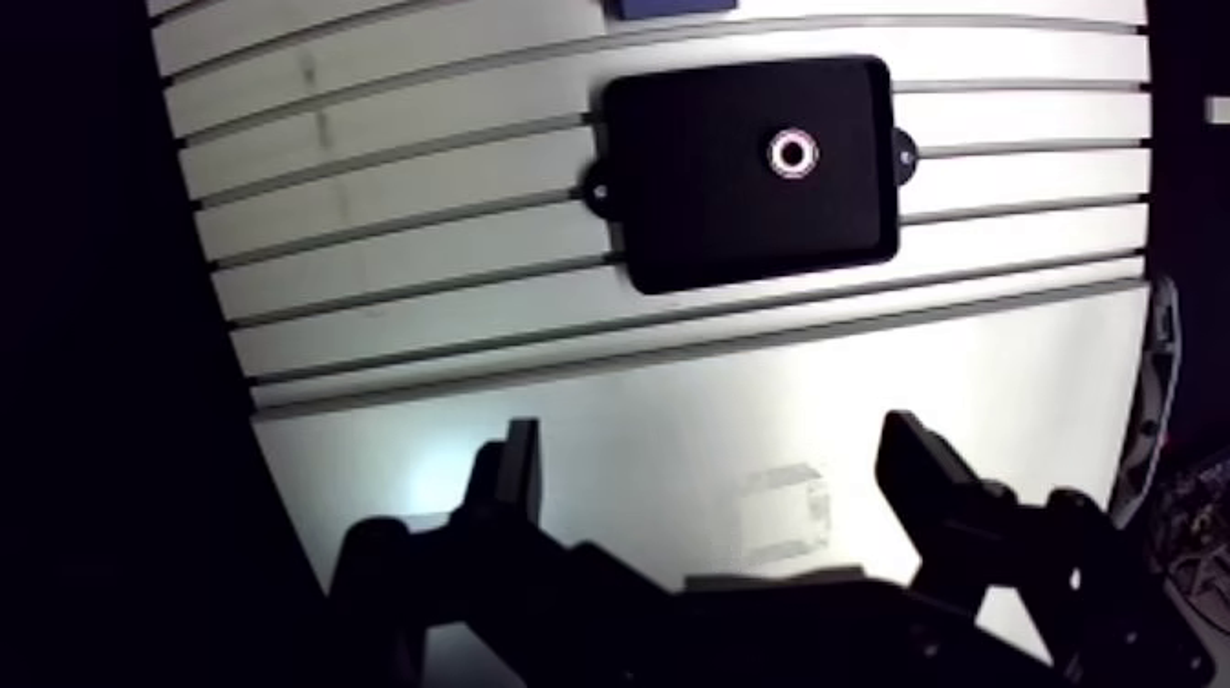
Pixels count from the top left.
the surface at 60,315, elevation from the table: 3 cm
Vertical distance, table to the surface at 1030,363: 0 cm
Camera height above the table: 48 cm
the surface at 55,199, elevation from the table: 3 cm
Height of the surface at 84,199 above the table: 3 cm
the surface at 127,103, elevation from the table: 2 cm
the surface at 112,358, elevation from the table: 3 cm
